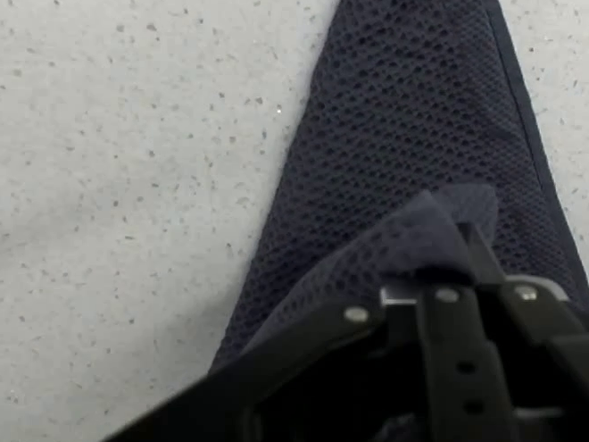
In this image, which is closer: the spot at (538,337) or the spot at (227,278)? spot at (538,337)
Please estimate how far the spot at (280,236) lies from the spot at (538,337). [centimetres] 17.9
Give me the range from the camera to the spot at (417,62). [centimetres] 27.2
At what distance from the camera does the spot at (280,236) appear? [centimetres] 28.1
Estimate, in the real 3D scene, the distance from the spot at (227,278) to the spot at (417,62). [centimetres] 12.6
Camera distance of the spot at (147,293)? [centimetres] 29.5
